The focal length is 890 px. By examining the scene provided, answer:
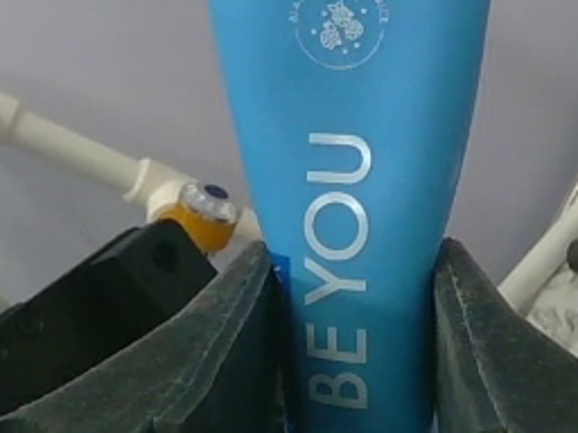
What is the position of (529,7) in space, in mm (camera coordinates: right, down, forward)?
(202, -176, 720)

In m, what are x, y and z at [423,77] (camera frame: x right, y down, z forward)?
(0.018, -0.019, 0.118)

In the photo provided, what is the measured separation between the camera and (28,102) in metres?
0.63

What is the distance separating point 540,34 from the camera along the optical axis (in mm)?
729

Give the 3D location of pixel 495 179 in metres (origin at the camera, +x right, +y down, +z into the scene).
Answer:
(0.178, -0.032, 0.749)

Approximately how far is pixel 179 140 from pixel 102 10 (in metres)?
0.11

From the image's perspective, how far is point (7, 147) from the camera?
2.094 ft

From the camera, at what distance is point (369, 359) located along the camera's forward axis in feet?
0.42

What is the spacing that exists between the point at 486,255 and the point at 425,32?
2.189ft

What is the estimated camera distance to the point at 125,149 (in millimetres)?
655

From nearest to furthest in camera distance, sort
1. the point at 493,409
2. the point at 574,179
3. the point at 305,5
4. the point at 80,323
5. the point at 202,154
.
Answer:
the point at 493,409 < the point at 305,5 < the point at 80,323 < the point at 202,154 < the point at 574,179

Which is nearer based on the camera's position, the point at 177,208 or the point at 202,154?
the point at 177,208

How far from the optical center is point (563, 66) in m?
0.74

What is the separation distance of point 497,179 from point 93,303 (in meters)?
0.58

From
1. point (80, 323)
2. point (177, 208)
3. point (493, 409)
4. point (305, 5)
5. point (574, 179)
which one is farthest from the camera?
point (574, 179)

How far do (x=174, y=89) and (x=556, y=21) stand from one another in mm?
328

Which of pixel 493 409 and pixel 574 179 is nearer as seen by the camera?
pixel 493 409

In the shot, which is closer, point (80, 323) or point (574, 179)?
point (80, 323)

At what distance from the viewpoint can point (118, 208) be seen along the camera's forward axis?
2.196ft

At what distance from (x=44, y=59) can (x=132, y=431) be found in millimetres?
585

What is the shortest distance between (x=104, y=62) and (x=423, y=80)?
21.62 inches

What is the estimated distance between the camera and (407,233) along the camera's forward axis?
0.404ft

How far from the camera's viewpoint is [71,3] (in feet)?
2.04
